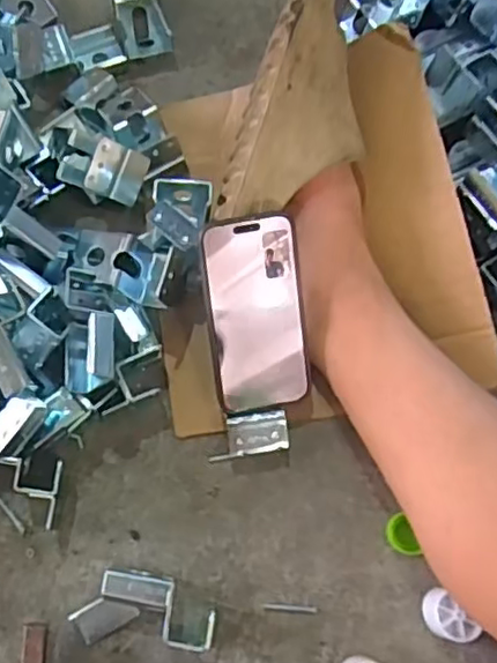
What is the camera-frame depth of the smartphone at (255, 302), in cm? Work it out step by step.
Edges: (243, 219), (266, 410)
Actual span across the line of sight: about 14.4 cm
Span in the image = sqrt((266 - 243)^2 + (410 - 219)^2) = 192 px
Focal length: about 700 px
Distance from the camera = focal length * actual span / span in the image = 700 * 14.4 / 192 = 52.5 cm
